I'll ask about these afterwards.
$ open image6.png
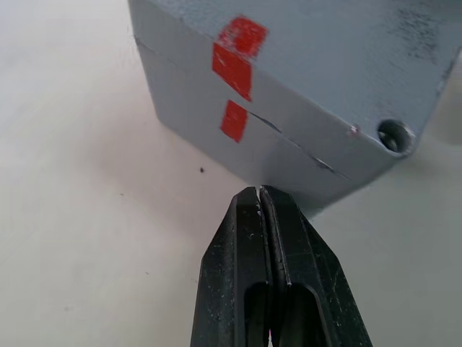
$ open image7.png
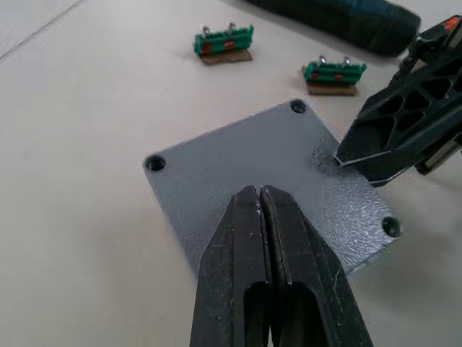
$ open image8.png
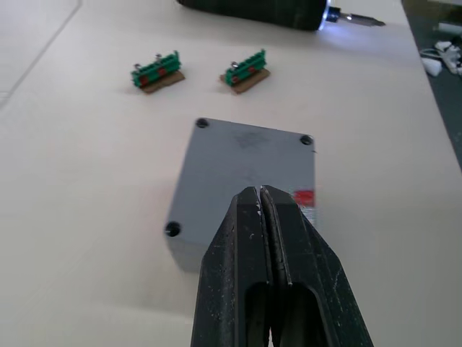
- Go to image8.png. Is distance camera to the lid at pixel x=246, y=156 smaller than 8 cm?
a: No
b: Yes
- a
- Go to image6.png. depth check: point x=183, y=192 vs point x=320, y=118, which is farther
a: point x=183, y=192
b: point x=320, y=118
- a
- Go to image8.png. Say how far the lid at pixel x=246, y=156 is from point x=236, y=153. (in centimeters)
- 0.5 cm
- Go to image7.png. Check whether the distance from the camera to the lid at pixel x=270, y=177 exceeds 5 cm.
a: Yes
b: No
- a
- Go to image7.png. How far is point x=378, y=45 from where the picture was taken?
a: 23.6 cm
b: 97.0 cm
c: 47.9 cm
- a
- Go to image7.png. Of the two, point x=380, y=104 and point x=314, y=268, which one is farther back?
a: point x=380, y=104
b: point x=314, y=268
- a
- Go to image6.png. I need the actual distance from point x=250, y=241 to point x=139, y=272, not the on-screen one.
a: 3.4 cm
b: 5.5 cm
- b
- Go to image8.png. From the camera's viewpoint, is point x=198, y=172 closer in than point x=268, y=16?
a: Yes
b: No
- a
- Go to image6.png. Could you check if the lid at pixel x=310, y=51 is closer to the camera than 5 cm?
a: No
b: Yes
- a
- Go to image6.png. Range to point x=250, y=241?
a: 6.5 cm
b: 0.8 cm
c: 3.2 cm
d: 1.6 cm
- a
